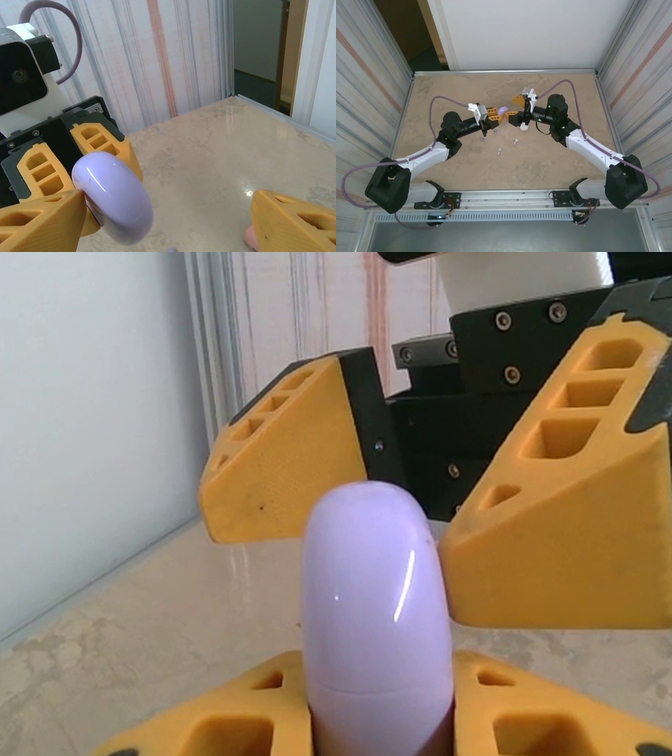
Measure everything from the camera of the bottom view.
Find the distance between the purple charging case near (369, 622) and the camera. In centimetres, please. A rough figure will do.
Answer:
~7 cm
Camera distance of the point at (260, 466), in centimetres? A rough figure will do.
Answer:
~15 cm
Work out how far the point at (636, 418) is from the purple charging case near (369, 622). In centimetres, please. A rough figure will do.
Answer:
~5 cm
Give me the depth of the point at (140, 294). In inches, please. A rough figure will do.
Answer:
~30 in
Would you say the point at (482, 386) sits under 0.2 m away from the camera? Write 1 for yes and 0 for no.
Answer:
1
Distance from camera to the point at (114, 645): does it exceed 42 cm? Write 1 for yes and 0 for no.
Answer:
1
